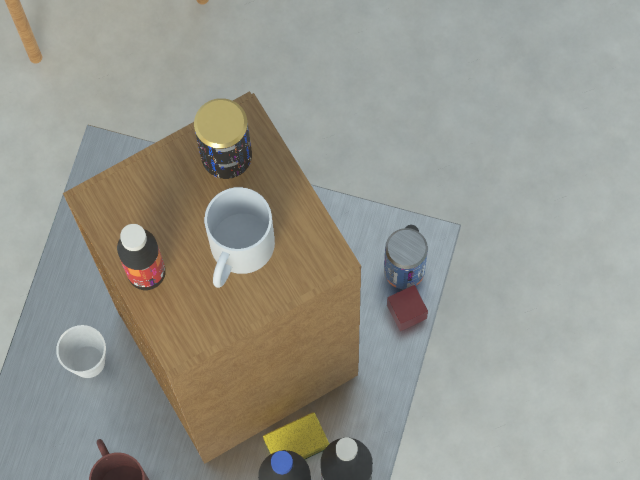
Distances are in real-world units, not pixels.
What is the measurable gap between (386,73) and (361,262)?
101.6 centimetres

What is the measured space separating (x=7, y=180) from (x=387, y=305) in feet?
3.952

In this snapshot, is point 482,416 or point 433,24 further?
point 433,24

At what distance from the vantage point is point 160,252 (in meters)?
2.289

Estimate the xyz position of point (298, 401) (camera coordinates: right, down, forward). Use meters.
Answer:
(-0.033, 0.249, 2.763)

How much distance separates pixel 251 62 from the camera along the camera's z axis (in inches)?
150.94

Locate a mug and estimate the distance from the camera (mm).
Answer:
[116, 466], 2782 mm

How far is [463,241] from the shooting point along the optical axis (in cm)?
370.6

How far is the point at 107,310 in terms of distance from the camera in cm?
286.9

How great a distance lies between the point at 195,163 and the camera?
232.5 centimetres

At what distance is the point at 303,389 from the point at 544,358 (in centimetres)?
103.8

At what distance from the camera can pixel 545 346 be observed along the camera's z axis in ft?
11.931

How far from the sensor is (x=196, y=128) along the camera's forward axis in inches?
87.02

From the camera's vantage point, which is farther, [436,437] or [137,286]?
[436,437]

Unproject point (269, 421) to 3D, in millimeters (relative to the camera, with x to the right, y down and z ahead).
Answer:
(-78, 281, 2777)

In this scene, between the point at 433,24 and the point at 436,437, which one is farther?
the point at 433,24

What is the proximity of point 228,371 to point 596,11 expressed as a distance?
1783mm

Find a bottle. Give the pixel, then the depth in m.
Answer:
(141, 257), 2.162 m

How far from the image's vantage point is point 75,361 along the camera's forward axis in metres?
2.840
